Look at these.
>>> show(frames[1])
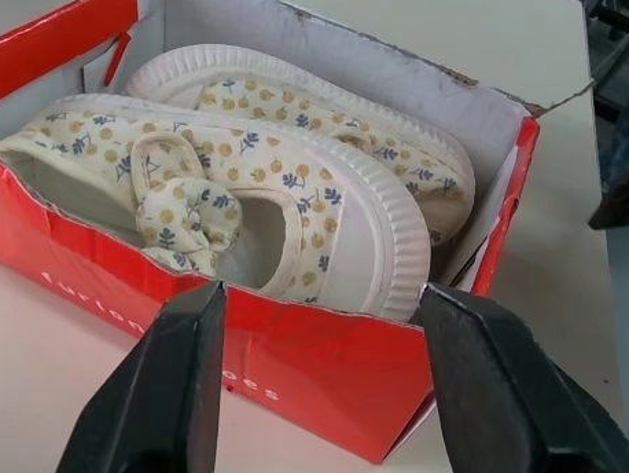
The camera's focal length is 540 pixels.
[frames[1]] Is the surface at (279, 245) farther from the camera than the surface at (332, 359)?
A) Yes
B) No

A) Yes

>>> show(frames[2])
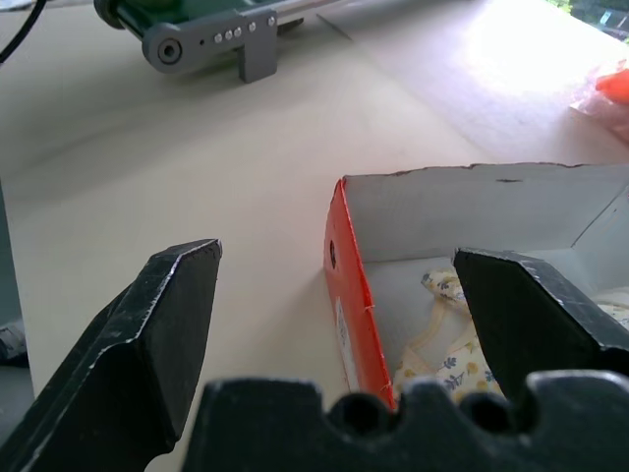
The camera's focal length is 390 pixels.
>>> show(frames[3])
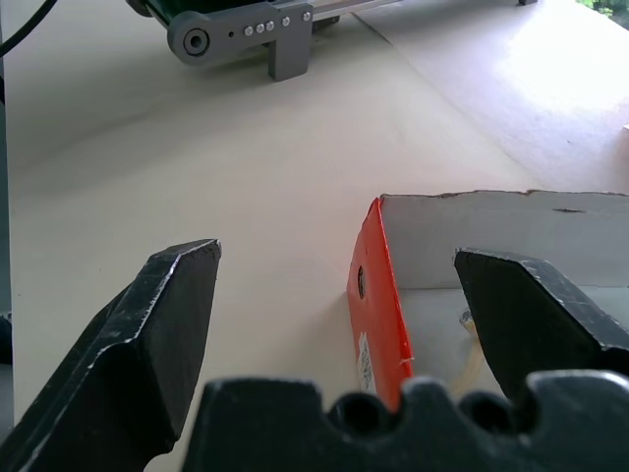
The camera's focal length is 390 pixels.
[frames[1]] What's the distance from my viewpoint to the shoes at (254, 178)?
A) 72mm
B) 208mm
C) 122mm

B) 208mm

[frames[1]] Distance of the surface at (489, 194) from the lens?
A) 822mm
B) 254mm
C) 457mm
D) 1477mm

B) 254mm

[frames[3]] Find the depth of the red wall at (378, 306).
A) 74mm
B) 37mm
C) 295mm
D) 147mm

D) 147mm

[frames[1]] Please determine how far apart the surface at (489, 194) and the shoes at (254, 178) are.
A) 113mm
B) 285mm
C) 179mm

A) 113mm

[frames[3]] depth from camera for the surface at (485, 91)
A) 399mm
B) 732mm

A) 399mm

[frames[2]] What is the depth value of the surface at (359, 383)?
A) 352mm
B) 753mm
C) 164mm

C) 164mm

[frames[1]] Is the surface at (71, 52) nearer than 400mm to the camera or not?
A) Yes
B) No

A) Yes

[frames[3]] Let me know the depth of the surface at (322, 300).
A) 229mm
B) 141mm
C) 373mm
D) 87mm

A) 229mm

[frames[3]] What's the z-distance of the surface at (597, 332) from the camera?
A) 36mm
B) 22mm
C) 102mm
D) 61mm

D) 61mm

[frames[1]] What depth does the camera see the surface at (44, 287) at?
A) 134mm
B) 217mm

B) 217mm

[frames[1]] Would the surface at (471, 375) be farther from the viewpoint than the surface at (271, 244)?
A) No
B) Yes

A) No

